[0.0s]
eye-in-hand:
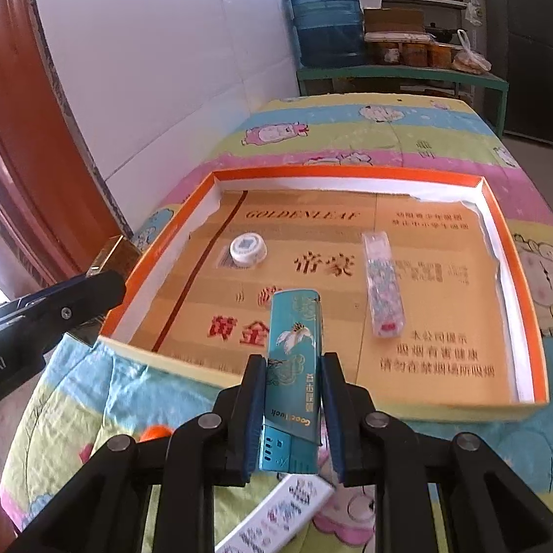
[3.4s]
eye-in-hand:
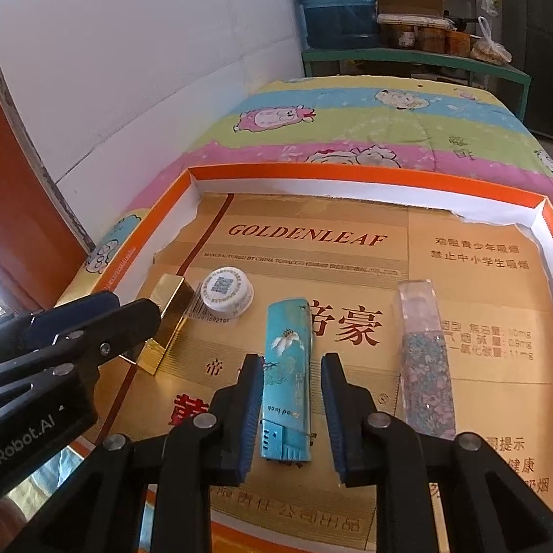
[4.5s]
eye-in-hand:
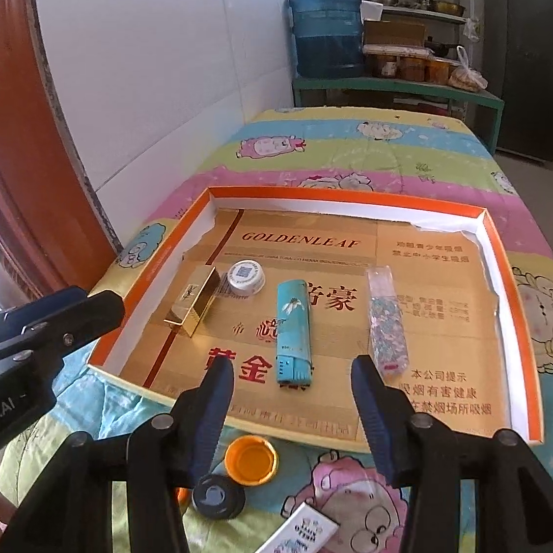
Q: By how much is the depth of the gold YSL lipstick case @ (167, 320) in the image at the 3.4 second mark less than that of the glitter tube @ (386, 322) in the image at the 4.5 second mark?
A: 1.1 inches
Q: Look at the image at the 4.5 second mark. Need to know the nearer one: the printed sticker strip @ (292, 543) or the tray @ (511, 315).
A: the printed sticker strip
